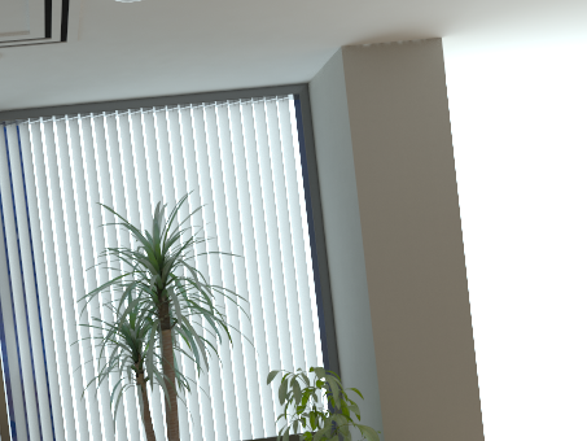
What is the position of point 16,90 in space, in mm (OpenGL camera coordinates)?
(-1636, 768, -6786)

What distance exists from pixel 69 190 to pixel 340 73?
1876 mm

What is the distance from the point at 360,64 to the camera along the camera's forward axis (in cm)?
688

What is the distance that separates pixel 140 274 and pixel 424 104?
1.93m

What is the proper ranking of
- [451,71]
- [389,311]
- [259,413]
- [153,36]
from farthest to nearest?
[451,71]
[259,413]
[389,311]
[153,36]

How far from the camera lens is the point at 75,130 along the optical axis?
24.4ft

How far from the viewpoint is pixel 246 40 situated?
6.46 m

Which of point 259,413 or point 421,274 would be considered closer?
point 421,274

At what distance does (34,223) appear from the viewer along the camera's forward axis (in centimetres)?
731

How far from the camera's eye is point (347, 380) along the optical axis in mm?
7316

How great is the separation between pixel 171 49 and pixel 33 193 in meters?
1.54

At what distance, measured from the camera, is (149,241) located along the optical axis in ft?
22.0

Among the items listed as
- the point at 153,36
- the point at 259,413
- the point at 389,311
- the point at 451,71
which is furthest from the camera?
the point at 451,71

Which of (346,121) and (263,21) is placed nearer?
(263,21)

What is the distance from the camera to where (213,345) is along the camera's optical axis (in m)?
7.44

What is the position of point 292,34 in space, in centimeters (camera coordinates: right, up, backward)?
(-2, 100, -646)

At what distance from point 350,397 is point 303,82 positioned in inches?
81.1

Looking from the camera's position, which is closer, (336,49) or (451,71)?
(336,49)

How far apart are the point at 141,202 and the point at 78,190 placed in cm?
42

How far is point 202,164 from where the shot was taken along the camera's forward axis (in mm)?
7593

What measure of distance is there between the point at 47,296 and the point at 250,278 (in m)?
1.34

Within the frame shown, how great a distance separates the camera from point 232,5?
5.78m

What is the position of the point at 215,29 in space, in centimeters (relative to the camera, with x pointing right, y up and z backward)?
(-41, 98, -614)
